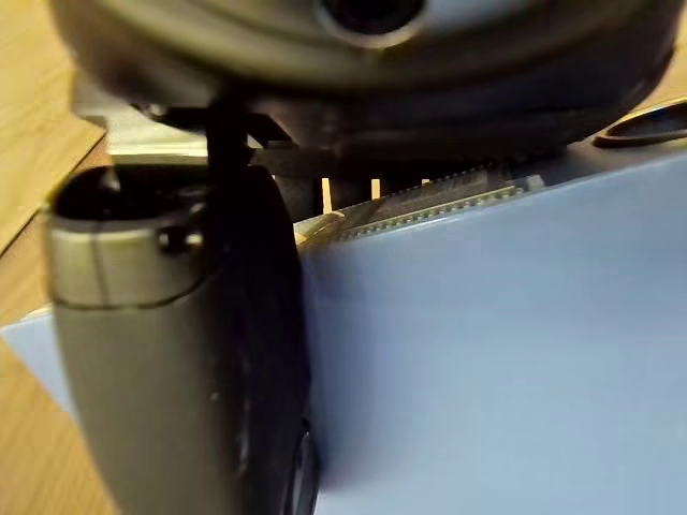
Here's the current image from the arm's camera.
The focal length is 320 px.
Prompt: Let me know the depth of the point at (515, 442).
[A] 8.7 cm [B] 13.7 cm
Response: A

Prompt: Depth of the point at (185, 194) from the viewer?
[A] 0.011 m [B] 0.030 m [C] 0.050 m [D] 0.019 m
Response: C

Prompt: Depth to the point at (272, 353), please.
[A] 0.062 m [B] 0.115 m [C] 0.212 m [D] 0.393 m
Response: A

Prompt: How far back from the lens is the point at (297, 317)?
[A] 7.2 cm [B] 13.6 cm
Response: A

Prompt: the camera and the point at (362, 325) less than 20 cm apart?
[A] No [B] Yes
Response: B

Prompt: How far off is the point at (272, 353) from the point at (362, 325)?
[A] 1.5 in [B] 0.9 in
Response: B

